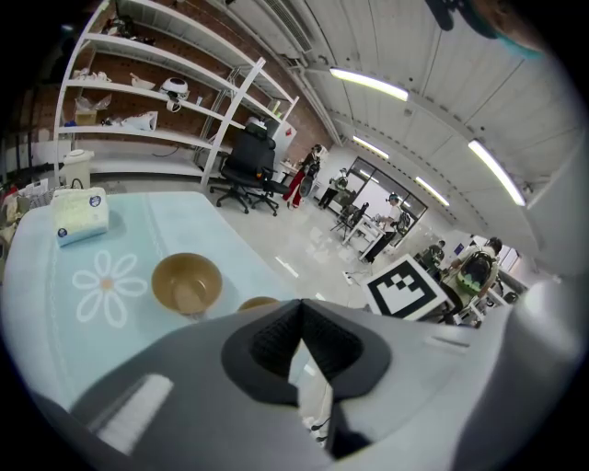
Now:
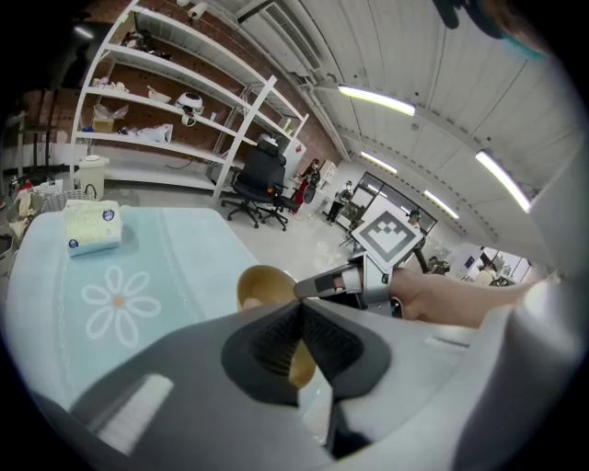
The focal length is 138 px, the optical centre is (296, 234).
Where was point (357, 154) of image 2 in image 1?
[349, 138]
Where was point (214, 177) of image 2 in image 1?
[202, 163]
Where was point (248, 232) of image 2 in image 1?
[237, 217]
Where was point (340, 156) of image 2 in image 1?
[331, 140]
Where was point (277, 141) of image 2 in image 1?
[266, 124]
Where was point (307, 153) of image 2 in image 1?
[298, 136]
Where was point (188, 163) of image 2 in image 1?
[174, 150]
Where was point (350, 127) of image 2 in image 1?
[342, 111]
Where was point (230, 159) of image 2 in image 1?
[217, 144]
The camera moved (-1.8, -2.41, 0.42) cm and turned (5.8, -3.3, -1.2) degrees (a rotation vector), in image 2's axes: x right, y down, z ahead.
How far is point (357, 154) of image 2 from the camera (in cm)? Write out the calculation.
Match in image 1: (349, 138)
Lens distortion: too large to triangulate
Depth by eye ≈ 480.5 cm
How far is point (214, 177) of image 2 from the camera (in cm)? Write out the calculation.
Match in image 1: (202, 163)
Lens distortion: too large to triangulate
Depth by eye ≈ 221.7 cm
